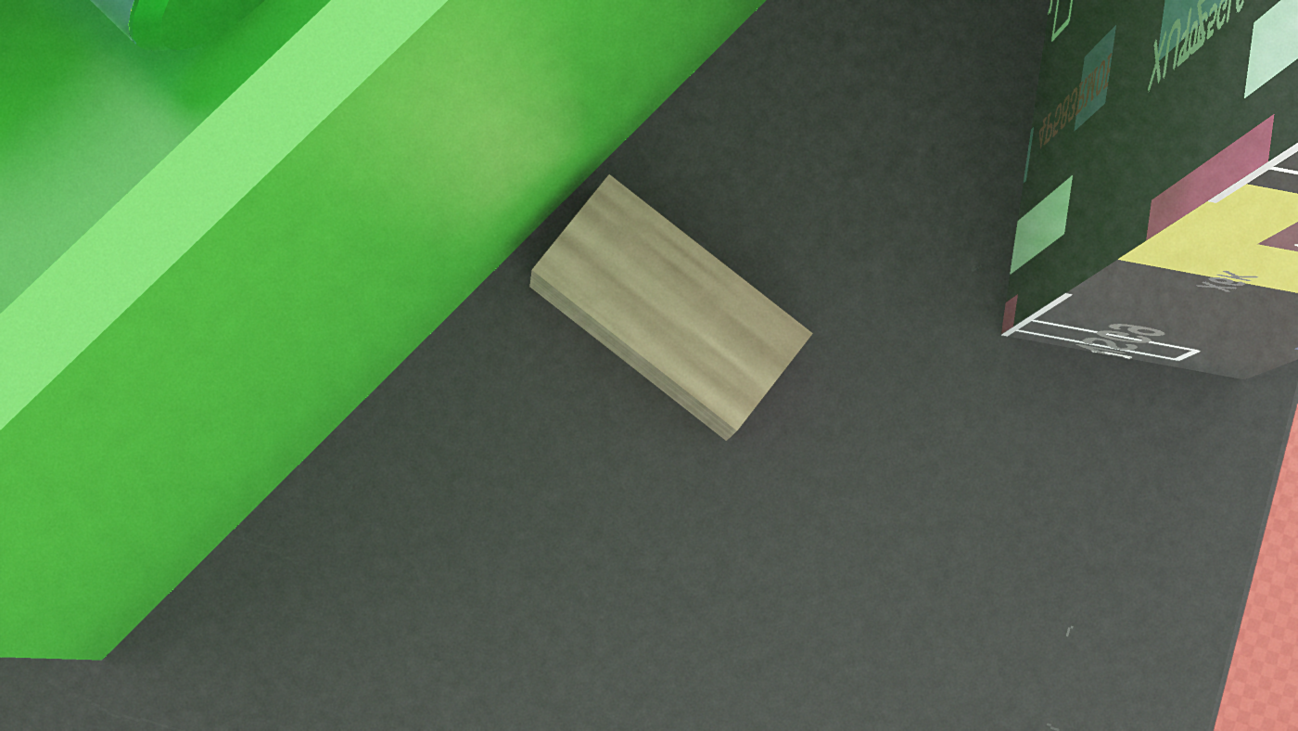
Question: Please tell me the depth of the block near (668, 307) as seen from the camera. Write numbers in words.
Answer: Forty-seven centimetres.

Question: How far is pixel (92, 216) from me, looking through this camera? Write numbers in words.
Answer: Forty-eight centimetres.

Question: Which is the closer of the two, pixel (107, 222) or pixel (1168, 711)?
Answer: Pixel (107, 222).

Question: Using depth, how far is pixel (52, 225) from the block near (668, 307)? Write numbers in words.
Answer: Fourteen centimetres.

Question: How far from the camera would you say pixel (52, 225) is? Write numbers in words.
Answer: Forty-eight centimetres.

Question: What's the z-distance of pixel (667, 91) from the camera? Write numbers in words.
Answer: Forty-nine centimetres.

